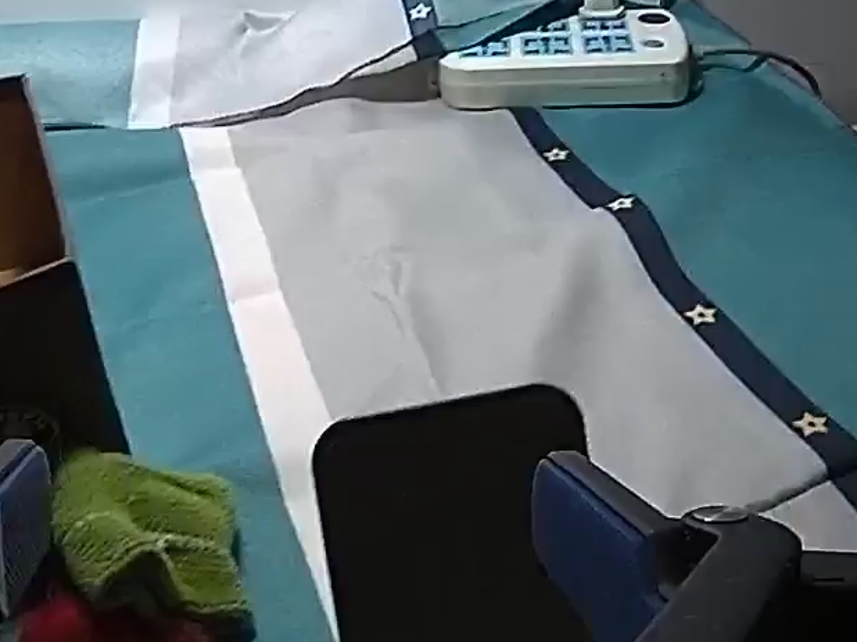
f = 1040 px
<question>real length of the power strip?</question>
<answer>16.6 cm.</answer>
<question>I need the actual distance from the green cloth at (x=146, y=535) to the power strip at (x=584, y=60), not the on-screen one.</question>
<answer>45.0 cm.</answer>
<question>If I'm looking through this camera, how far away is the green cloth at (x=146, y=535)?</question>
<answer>32.2 cm.</answer>
